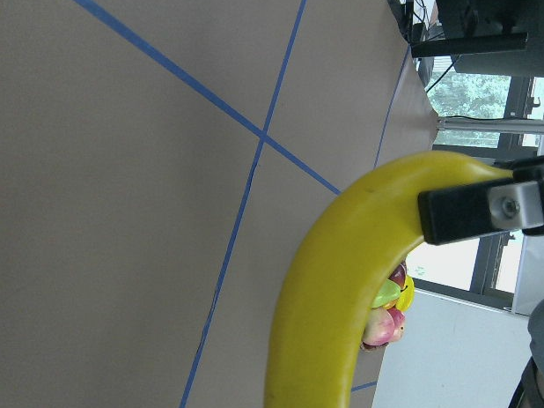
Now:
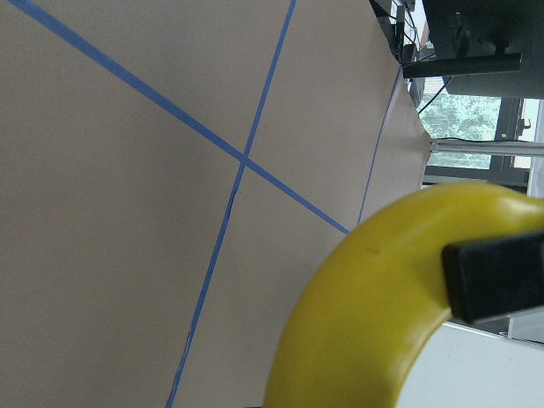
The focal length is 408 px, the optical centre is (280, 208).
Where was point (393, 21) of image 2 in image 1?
[403, 1]
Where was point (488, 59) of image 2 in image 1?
[494, 39]
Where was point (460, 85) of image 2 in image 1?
[468, 64]
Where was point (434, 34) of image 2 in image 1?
[443, 14]
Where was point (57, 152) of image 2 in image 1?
[108, 127]
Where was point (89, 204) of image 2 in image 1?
[133, 172]
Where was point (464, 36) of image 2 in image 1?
[472, 16]
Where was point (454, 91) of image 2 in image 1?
[462, 69]
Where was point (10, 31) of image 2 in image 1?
[70, 22]
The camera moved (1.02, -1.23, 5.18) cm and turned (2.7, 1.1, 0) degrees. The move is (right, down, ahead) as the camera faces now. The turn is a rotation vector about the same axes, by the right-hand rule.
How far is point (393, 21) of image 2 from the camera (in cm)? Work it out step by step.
Same point in image 1: (403, 1)
Lens distortion: small
Corrected for the turn = (403, 1) rotated by (-2.7, -1.1, 0) degrees = (392, 26)
Shift in y = 26 − 21 = 5 px, too small to triangulate
Depth ≈ 105.2 cm
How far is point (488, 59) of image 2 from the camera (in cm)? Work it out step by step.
Same point in image 1: (494, 39)
Lens distortion: small
Corrected for the turn = (494, 39) rotated by (-2.7, -1.1, 0) degrees = (480, 63)
Shift in x = 480 − 488 = -8 px, too small to triangulate
Depth ≈ 91.6 cm
